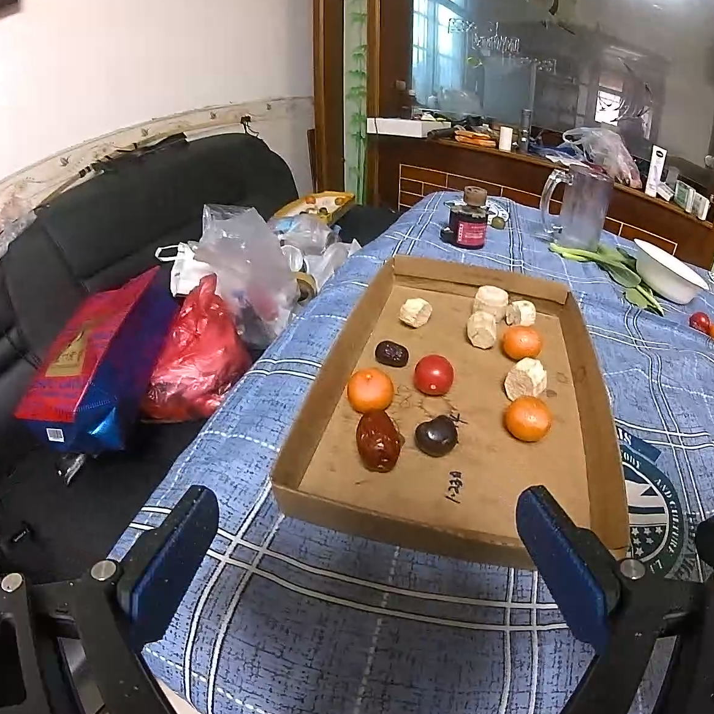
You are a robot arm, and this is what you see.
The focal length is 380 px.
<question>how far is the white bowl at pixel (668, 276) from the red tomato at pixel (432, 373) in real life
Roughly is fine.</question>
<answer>~445 millimeters</answer>
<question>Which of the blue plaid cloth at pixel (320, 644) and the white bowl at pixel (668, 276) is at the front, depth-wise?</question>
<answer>The blue plaid cloth</answer>
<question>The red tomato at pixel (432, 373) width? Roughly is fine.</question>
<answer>~29 millimeters</answer>
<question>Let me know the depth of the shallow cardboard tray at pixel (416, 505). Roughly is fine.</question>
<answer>~218 millimeters</answer>
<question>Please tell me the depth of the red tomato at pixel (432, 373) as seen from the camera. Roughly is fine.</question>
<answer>~271 millimeters</answer>
